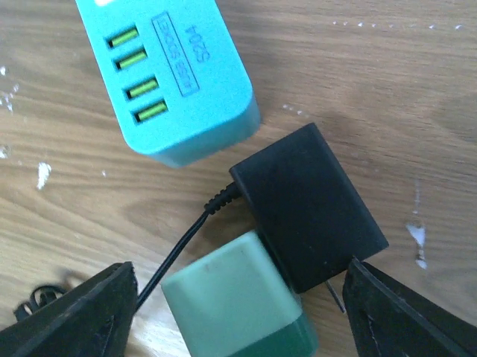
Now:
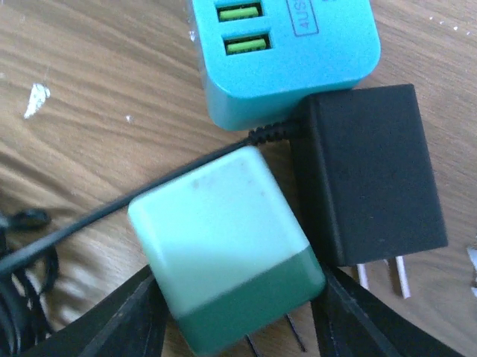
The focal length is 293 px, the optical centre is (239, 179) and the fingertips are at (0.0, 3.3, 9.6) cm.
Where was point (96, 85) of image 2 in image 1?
[78, 154]
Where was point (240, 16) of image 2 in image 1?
[144, 91]
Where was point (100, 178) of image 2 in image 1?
[92, 222]
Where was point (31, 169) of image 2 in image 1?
[48, 224]
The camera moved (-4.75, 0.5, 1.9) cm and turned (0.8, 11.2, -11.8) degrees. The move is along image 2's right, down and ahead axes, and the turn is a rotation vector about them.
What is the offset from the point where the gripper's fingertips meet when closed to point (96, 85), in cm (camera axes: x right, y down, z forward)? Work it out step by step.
In image 1: (78, 154)
Lens distortion: small
Corrected for the turn = (78, 154) rotated by (-0.8, -11.2, 11.8) degrees = (4, 112)
Shift in x = 4 − 96 = -92 px
Pixels from centre = 4 − 239 = -235 px
Depth = (focal length × move right − pixels from centre × move ahead) / shift = (293 × (-4.75) − (-235) × 1.9) / (-92) = (-1391.75 − (-446.5)) / (-92) = -945.25 / (-92) = 10.3 cm
Right of the camera = (x − centre x) × depth / focal length = (96 − 239) × 10.3 / 293 = -5.0 cm
Down from the camera = (y − centre y) × depth / focal length = (85 − 179) × 10.3 / 293 = -3.3 cm
Offset = (right, down, depth) − fingertips = (-5.0, -3.3, 10.3) − (0.0, 3.3, 9.6) = (-5.0, -6.6, 0.7) cm
Is that point where the fingertips would close? no
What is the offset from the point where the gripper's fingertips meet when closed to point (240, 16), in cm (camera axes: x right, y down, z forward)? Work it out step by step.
In image 1: (144, 91)
Lens distortion: small
Corrected for the turn = (144, 91) rotated by (-0.8, -11.2, 11.8) degrees = (99, 63)
Shift in x = 99 − 240 = -141 px
Pixels from centre = 99 − 239 = -140 px
Depth = (focal length × move right − pixels from centre × move ahead) / shift = (293 × (-4.75) − (-140) × 1.9) / (-141) = (-1391.75 − (-266)) / (-141) = -1125.75 / (-141) = 8.0 cm
Right of the camera = (x − centre x) × depth / focal length = (240 − 239) × 8.0 / 293 = 0.0 cm
Down from the camera = (y − centre y) × depth / focal length = (16 − 179) × 8.0 / 293 = -4.5 cm
Offset = (right, down, depth) − fingertips = (0.0, -4.5, 8.0) − (0.0, 3.3, 9.6) = (0.0, -7.8, -1.6) cm
Is that point where the fingertips would close? no
